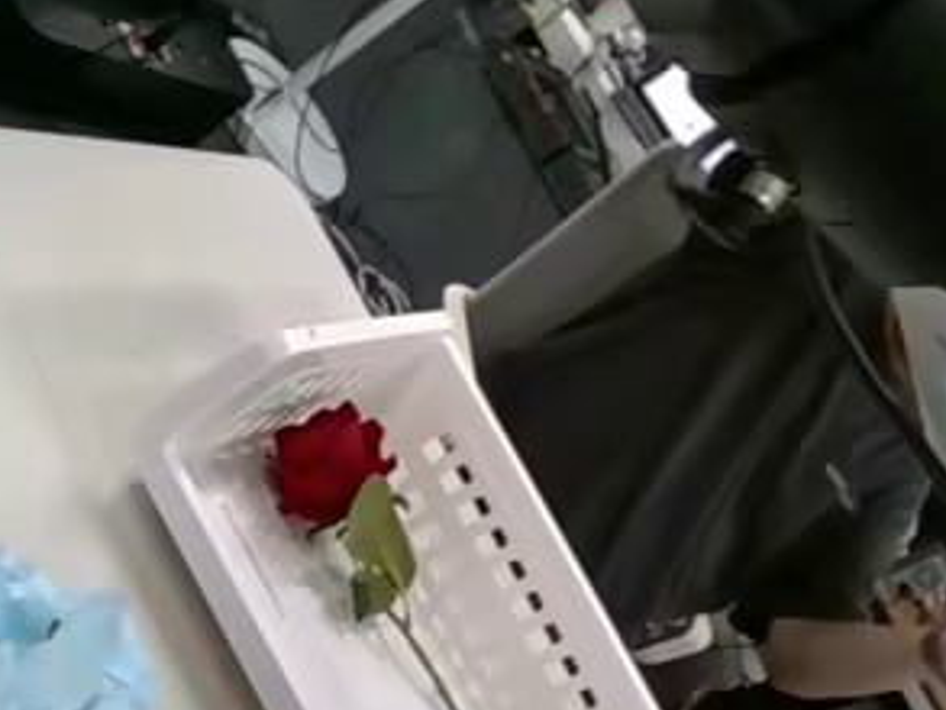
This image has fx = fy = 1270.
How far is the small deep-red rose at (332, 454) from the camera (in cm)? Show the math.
Actual size ≈ 7.3 cm
Edge pixels: (281, 506), (366, 421)
Apparent size = sqrt((366 - 281)^2 + (506 - 421)^2) = 120 px
Depth = focal length * actual size / apparent size = 1270 * 7.3 / 120 = 77.3 cm
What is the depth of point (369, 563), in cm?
77.6
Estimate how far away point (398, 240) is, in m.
3.136
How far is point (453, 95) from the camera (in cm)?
403.2
